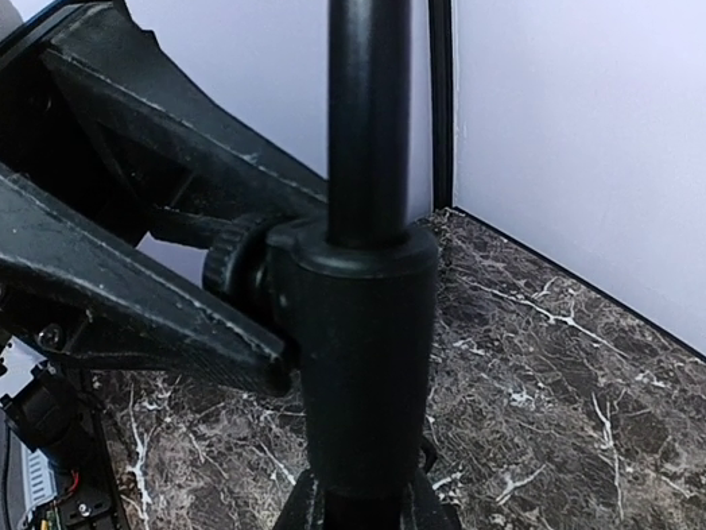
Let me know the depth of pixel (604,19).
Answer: 486 mm.
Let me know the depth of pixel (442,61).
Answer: 757 mm.
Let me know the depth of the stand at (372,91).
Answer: 48 mm.
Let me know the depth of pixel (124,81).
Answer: 74 mm.
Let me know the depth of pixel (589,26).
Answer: 510 mm.
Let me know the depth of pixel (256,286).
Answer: 69 mm.
